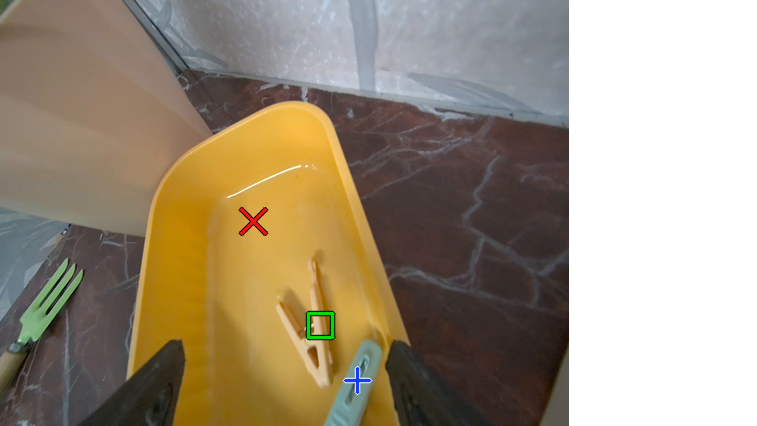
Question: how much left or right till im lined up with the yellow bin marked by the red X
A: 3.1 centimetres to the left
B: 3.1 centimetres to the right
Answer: A

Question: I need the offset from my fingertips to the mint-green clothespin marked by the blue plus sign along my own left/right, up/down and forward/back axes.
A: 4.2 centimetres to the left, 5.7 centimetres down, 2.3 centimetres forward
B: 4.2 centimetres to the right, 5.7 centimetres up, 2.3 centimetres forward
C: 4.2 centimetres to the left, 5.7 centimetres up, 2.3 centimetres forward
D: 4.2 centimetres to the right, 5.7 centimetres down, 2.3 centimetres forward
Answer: D

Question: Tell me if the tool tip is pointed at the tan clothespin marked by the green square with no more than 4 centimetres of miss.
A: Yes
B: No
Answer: B

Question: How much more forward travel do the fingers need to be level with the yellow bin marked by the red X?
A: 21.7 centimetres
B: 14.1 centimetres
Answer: B

